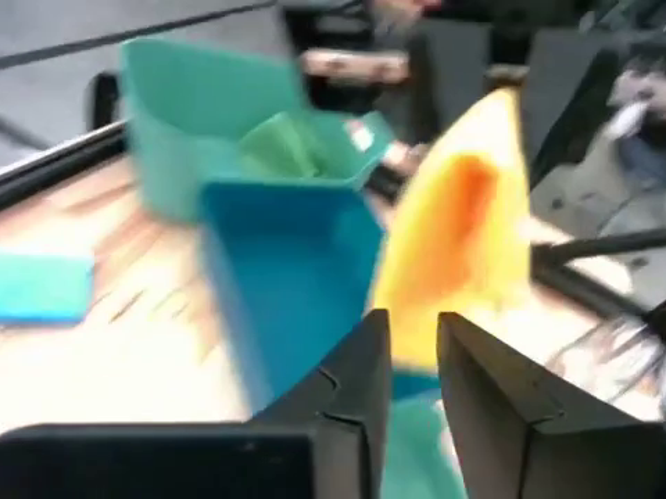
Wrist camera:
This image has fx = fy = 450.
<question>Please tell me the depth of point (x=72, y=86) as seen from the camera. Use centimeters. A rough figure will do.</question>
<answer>207 cm</answer>
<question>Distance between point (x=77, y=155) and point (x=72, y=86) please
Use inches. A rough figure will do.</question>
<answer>75 in</answer>
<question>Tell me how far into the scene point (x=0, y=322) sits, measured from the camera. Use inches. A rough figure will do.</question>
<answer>14 in</answer>
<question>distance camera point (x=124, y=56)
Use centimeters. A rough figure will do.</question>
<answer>46 cm</answer>
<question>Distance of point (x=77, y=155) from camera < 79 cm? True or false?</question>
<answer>true</answer>
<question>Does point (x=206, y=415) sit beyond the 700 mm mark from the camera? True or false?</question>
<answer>false</answer>
